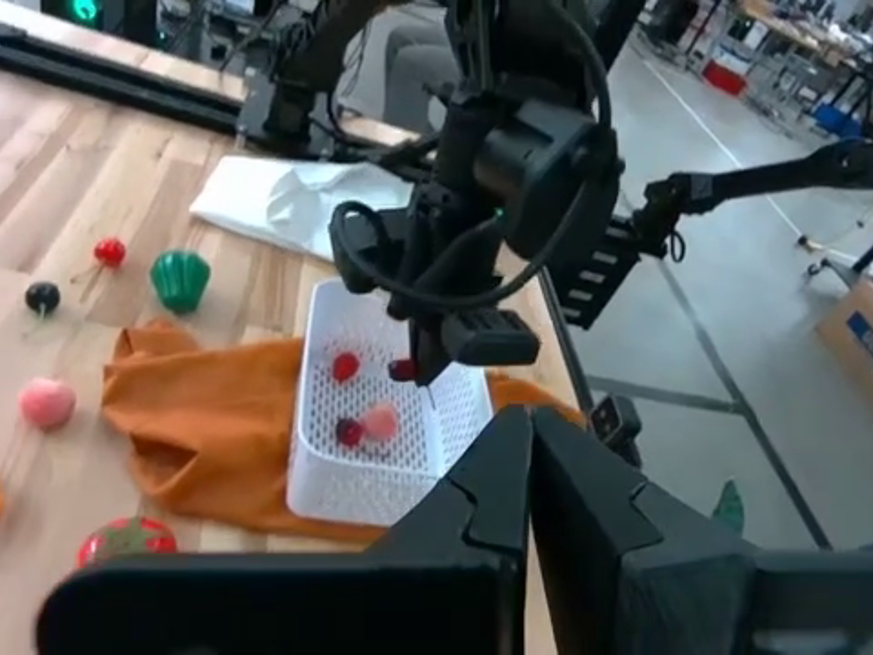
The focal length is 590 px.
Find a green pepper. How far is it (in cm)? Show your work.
Position in the image: (179, 273)
Opposite edges: (166, 308), (188, 252)
Span in pixels = sqrt((188 - 166)^2 + (308 - 252)^2) = 60 px
Actual span: about 5.4 cm
Depth = focal length * actual span / span in pixels = 590 * 5.4 / 60 = 53.1 cm
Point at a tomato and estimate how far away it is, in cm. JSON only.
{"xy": [135, 535], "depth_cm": 34.7}
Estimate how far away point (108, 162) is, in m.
0.644
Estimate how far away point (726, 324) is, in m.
2.984
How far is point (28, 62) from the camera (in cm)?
69.4
